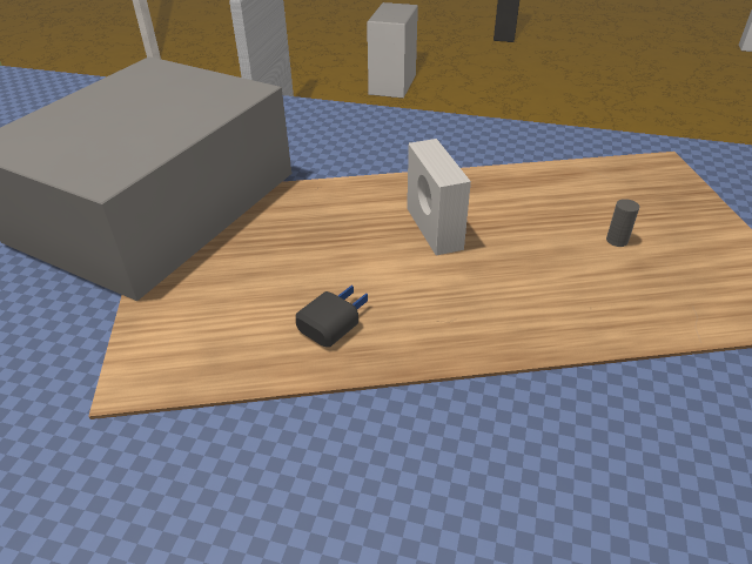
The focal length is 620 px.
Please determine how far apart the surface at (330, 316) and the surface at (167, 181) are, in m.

0.144

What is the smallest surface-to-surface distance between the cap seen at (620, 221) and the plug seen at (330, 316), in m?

0.191

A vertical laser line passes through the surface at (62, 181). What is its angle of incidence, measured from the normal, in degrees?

1

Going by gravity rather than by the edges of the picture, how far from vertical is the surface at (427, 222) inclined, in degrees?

0

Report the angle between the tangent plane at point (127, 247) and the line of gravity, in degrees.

0

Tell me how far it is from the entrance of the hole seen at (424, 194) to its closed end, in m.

0.006

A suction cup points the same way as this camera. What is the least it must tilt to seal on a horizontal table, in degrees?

49

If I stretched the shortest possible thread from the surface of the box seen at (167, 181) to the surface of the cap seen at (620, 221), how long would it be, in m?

0.266

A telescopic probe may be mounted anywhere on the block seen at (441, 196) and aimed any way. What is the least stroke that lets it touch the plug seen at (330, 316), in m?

0.073

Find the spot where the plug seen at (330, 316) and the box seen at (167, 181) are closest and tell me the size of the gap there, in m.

0.110

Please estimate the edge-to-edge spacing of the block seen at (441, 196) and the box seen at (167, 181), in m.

0.113

